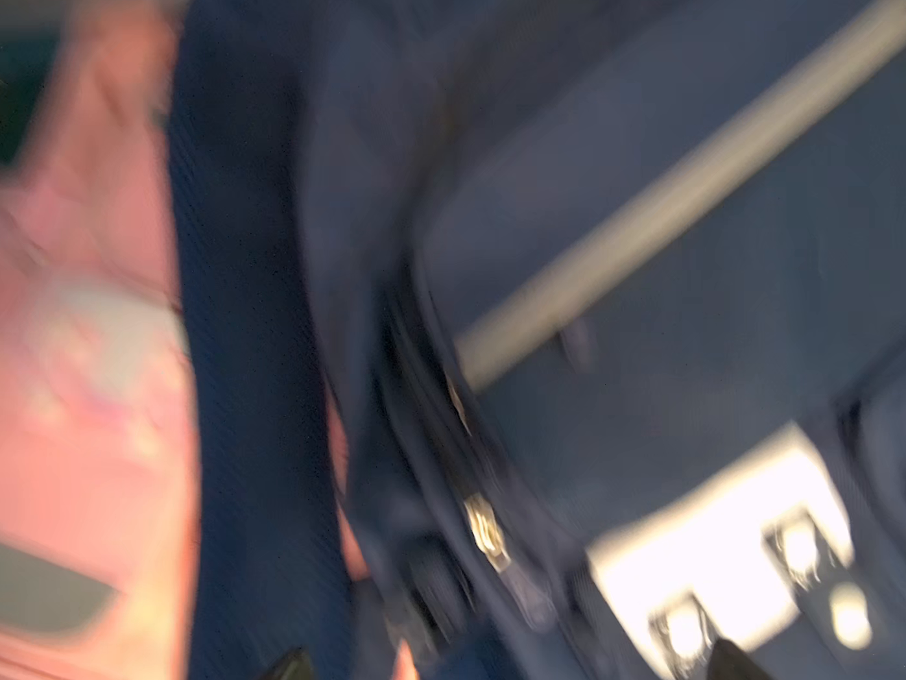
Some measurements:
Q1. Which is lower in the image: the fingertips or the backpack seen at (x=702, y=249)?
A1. the fingertips

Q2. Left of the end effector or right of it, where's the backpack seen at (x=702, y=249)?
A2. right

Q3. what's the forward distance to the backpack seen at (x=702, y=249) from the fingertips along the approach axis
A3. ~0.111m

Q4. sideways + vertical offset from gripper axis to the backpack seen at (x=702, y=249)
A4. right: 0.075m, up: 0.054m

